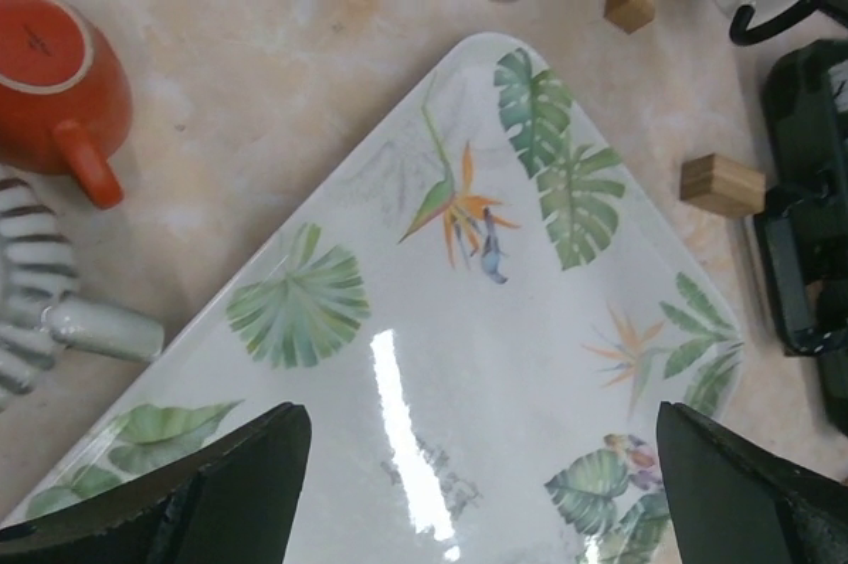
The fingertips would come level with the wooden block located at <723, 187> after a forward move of 28.5 cm.
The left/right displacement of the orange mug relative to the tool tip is 15.6 cm to the left.
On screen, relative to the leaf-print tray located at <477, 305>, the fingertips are lower.
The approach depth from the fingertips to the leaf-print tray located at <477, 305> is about 16.2 cm.
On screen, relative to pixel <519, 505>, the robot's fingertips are higher.
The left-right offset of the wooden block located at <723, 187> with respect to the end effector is 17.4 cm to the right.
